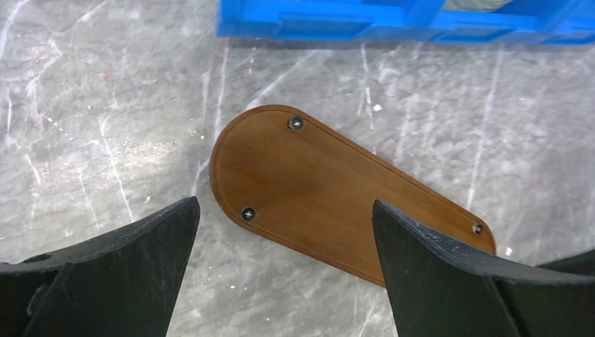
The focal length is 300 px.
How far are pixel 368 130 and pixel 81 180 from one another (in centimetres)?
23.9

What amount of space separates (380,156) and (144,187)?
8.25 inches

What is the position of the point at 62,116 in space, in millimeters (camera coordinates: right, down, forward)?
(-164, -38, 210)

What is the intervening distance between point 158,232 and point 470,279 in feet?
0.32

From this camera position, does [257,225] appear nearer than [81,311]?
No

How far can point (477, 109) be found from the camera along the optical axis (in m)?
0.34

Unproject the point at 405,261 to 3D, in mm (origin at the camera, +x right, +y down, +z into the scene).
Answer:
(37, 31, 103)

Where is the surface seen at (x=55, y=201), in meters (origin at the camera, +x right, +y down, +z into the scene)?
(-0.169, 0.022, 0.210)

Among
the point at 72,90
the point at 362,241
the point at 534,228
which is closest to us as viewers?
the point at 72,90

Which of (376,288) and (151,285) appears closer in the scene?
(151,285)

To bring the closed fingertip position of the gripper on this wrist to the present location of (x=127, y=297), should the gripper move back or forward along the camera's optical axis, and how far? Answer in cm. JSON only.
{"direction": "back", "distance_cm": 6.1}

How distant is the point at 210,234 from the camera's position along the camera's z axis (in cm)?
24.5

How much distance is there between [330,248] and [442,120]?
0.19 meters

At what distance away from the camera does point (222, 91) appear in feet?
0.80

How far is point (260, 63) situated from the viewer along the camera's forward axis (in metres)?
0.25

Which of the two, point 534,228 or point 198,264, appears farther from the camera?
point 534,228

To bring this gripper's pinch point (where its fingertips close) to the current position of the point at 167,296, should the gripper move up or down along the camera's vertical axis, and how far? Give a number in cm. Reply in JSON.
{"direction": "down", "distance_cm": 3.1}

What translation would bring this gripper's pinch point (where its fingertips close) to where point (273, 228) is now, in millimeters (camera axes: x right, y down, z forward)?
(-12, 27, 85)

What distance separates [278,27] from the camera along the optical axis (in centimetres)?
21.1

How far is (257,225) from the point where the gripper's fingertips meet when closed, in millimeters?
87

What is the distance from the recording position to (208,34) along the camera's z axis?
239 mm

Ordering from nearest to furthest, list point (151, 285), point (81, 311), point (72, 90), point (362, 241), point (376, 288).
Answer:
point (81, 311) → point (151, 285) → point (72, 90) → point (362, 241) → point (376, 288)

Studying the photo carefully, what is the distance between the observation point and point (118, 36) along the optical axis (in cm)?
21.9

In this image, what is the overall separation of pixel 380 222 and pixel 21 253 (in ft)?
0.78

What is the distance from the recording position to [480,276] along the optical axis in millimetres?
62

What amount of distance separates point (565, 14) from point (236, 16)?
293 mm

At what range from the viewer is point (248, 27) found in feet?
0.68
